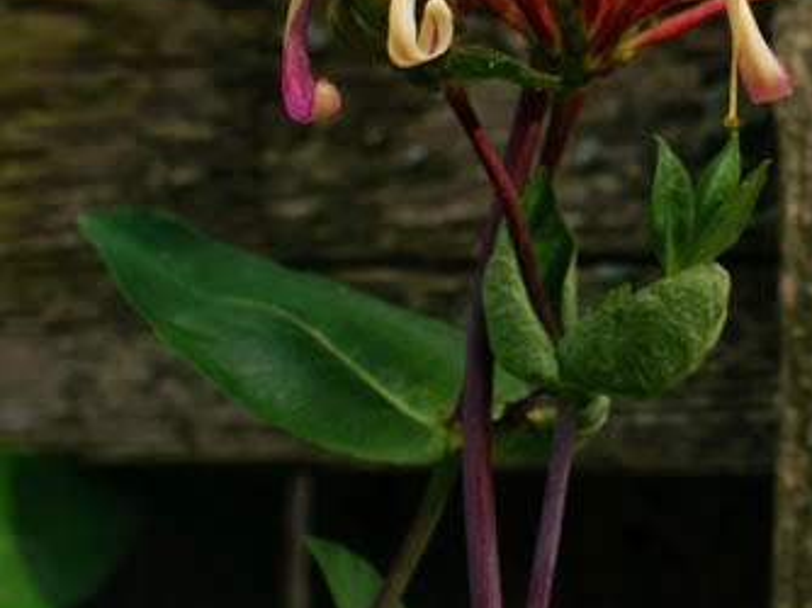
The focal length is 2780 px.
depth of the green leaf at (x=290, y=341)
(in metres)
About 0.253 metres from the camera.
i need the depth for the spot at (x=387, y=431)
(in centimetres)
Roughly 24.7 centimetres from the viewpoint.
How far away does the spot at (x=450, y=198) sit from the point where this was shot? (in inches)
12.2 inches or so.
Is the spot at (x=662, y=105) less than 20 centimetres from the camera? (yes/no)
no
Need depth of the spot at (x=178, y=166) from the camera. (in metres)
0.321 metres, roughly.
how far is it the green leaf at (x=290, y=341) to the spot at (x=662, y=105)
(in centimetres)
6.7 centimetres or so.
